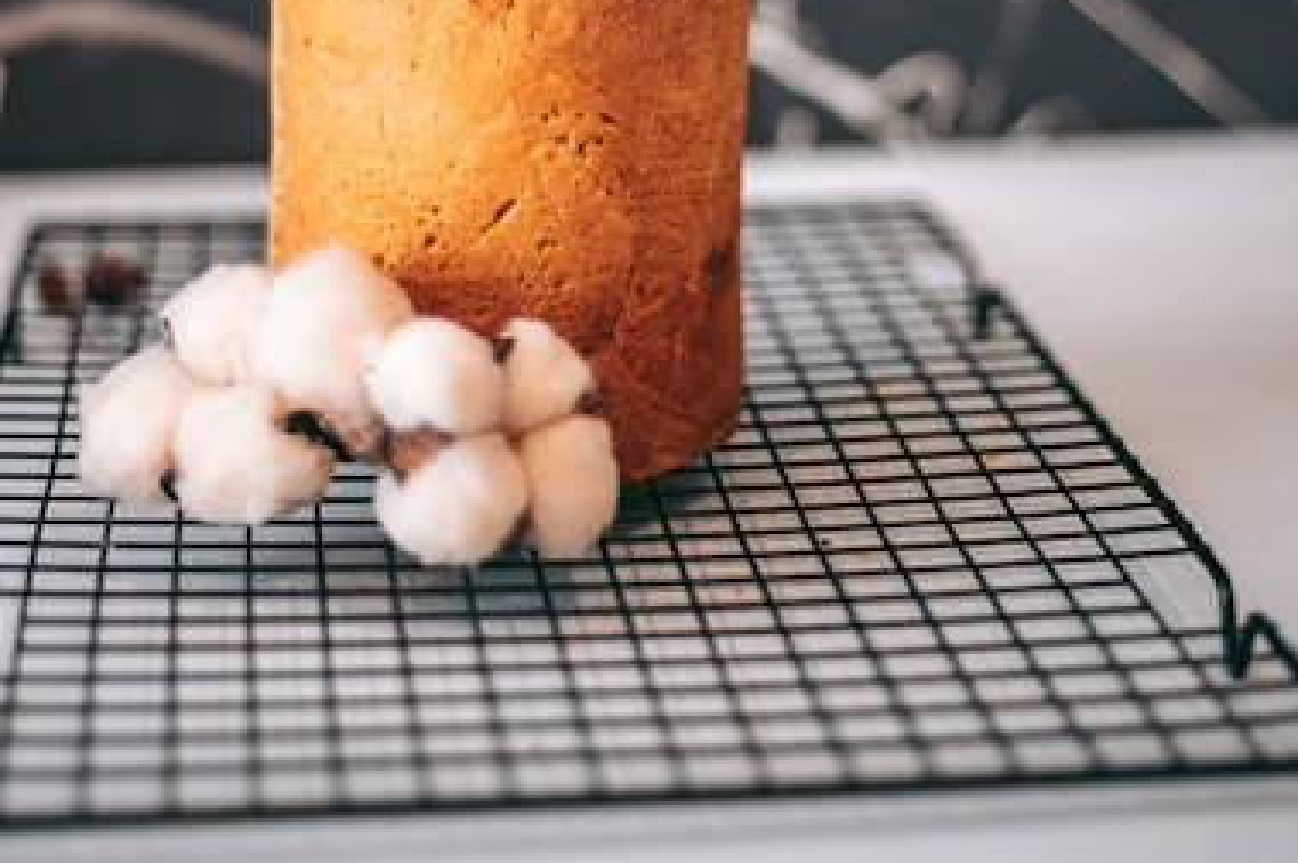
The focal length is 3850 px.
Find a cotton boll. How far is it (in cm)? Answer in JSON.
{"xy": [327, 340], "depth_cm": 70.1}
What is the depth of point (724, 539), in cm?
73.8
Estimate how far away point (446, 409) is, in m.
0.69
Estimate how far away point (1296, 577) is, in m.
0.73
